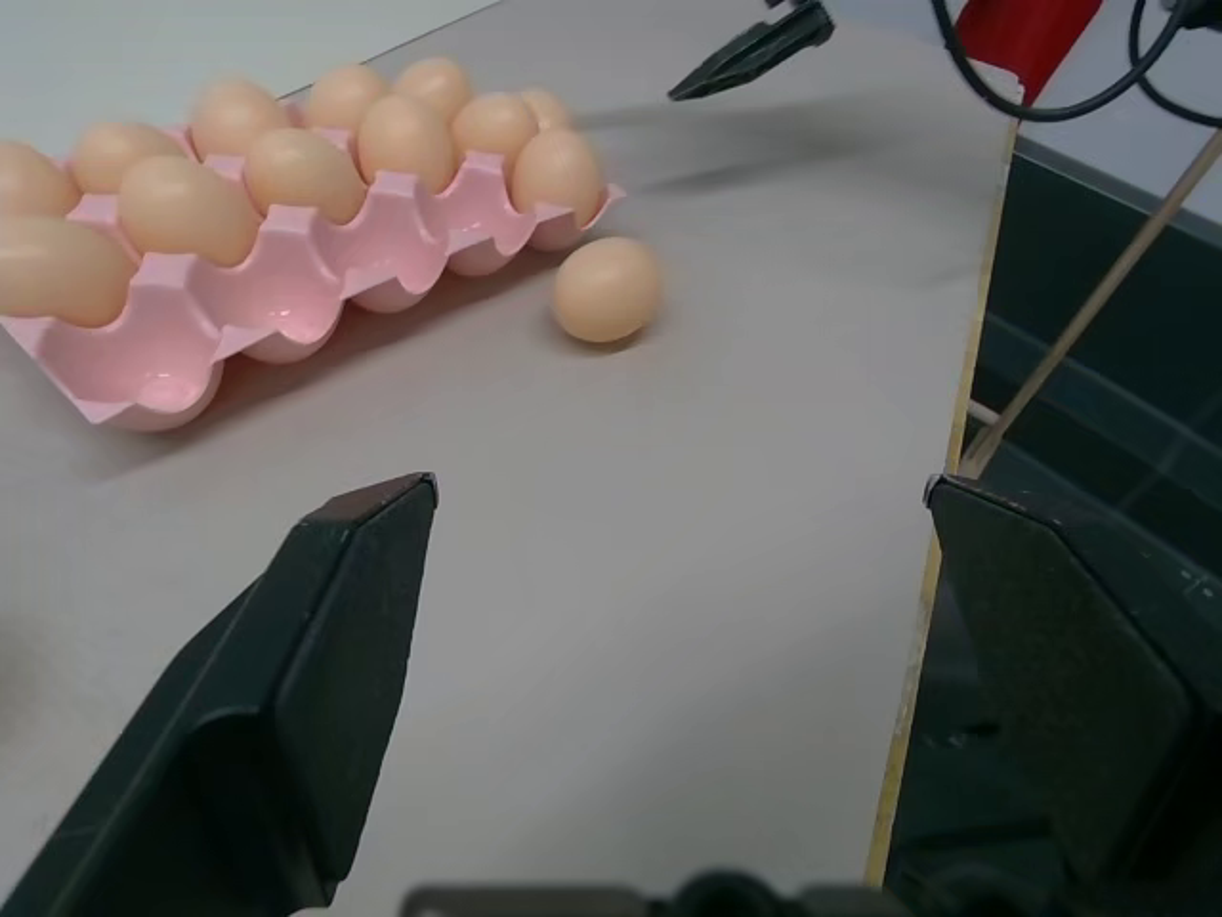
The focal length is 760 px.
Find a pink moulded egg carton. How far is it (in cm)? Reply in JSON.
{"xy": [146, 371], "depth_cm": 23.9}
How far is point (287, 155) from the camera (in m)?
0.275
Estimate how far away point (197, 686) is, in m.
0.061
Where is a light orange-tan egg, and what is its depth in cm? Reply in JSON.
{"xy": [405, 134], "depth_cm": 30.3}
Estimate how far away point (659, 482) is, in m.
0.258
